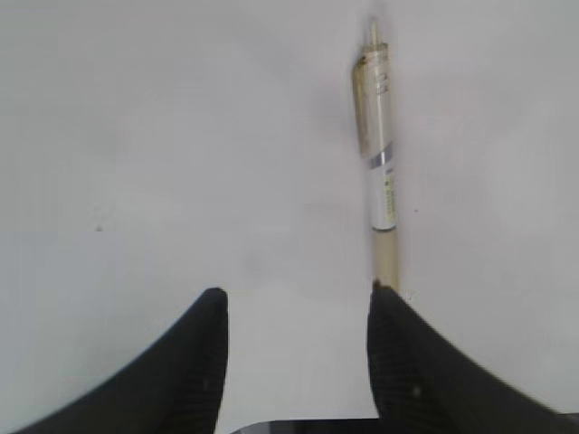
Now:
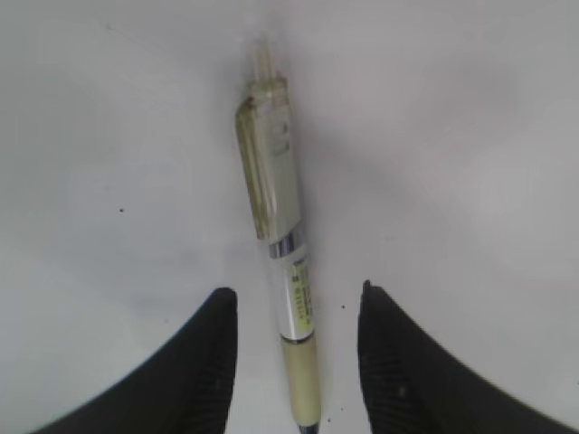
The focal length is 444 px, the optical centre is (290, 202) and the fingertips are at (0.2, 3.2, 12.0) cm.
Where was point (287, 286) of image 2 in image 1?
[380, 189]
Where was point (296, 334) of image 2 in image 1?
[384, 225]
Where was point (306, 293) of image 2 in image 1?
[393, 195]
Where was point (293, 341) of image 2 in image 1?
[381, 230]
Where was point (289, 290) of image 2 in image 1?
[381, 192]
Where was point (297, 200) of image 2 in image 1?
[390, 126]
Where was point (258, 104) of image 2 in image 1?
[368, 61]
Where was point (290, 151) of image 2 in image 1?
[387, 92]
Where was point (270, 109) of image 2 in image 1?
[377, 64]
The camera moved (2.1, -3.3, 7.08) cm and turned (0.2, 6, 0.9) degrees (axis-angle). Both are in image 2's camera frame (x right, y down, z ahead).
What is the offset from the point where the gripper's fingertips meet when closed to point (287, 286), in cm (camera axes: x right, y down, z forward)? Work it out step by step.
Same point in image 1: (380, 189)
Lens distortion: small
Corrected for the turn = (380, 189) rotated by (-0.2, -6, -0.9) degrees = (332, 190)
Disparity in y = 190 - 286 = -96 px
Pixels from centre = 190 - 202 = -12 px
Depth = (focal length * move down - pixels from centre * move ahead) / disparity = (444 * (-3.3) - (-12) * 7.08) / (-96) = (-1465.2 - (-84.96)) / (-96) = -1380.24 / (-96) = 14.4 cm
Right of the camera = (x - centre x) * depth / focal length = (287 - 290) * 14.4 / 444 = -0.1 cm
Down from the camera = (y - centre y) * depth / focal length = (286 - 202) * 14.4 / 444 = 2.7 cm
From the fingertips = (right, down, depth) - fingertips = (-0.1, 2.7, 14.4) - (0.2, 3.2, 12.0) = (-0.3, -0.5, 2.4) cm
Would the fingertips close on that exact spot? no
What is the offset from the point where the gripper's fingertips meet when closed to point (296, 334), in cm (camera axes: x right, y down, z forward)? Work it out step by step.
Same point in image 1: (384, 225)
Lens distortion: small
Corrected for the turn = (384, 225) rotated by (-0.2, -6, -0.9) degrees = (337, 225)
Disparity in y = 225 - 334 = -109 px
Pixels from centre = 225 - 202 = 23 px
Depth = (focal length * move down - pixels from centre * move ahead) / disparity = (444 * (-3.3) - 23 * 7.08) / (-109) = (-1465.2 - 162.84) / (-109) = -1628.04 / (-109) = 14.9 cm
Right of the camera = (x - centre x) * depth / focal length = (296 - 290) * 14.9 / 444 = 0.2 cm
Down from the camera = (y - centre y) * depth / focal length = (334 - 202) * 14.9 / 444 = 4.4 cm
From the fingertips = (right, down, depth) - fingertips = (0.2, 4.4, 14.9) - (0.2, 3.2, 12.0) = (0.0, 1.2, 2.9) cm
Would the fingertips close on that exact spot? no
